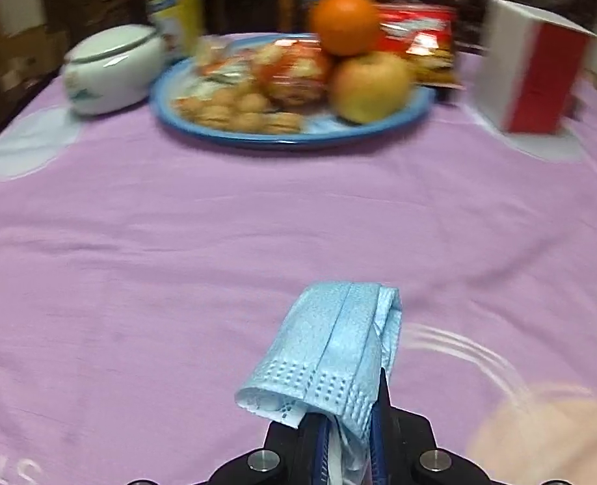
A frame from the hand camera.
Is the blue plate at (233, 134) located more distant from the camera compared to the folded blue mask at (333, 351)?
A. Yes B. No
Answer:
A. Yes
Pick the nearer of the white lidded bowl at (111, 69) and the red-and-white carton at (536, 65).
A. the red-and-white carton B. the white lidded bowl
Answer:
A. the red-and-white carton
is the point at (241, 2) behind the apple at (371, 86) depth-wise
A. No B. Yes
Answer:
B. Yes
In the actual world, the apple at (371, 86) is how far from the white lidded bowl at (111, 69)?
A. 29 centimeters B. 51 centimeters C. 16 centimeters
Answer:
A. 29 centimeters
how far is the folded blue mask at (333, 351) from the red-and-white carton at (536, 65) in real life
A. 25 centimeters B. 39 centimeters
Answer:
B. 39 centimeters
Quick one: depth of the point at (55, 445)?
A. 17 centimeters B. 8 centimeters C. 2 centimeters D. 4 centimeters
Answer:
A. 17 centimeters
